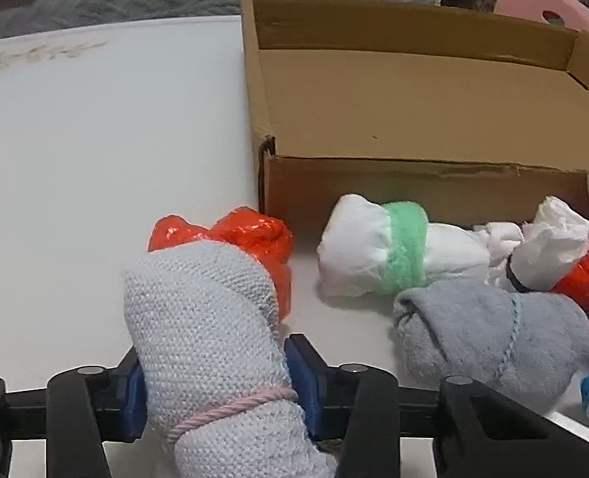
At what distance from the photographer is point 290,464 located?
0.096 metres

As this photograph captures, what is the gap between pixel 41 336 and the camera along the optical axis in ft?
0.578

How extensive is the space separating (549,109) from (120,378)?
361 mm

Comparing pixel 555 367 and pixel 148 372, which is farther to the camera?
pixel 555 367

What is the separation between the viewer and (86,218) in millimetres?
229

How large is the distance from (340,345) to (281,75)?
0.735ft

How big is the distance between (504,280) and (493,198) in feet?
0.142

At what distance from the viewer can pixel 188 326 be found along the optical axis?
11.1 cm

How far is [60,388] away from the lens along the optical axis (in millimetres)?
91

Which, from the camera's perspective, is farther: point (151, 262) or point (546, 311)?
point (546, 311)

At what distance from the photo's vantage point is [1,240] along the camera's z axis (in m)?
0.214

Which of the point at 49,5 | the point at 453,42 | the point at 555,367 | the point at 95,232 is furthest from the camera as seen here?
the point at 49,5

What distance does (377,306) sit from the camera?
7.82 inches

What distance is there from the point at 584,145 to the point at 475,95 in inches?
3.58

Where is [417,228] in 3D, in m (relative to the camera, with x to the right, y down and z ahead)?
(0.047, -0.004, 0.181)

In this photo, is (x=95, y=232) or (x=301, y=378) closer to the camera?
(x=301, y=378)

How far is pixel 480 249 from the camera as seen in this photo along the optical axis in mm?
181

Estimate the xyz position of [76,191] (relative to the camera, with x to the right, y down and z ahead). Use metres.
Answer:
(-0.118, -0.026, 0.244)

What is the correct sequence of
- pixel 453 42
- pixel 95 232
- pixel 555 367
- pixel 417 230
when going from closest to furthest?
pixel 555 367
pixel 417 230
pixel 95 232
pixel 453 42

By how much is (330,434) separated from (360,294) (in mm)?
96

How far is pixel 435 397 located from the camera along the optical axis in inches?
3.96

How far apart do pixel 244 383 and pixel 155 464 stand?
0.209 ft

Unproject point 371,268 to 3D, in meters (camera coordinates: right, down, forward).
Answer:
(0.029, 0.011, 0.180)
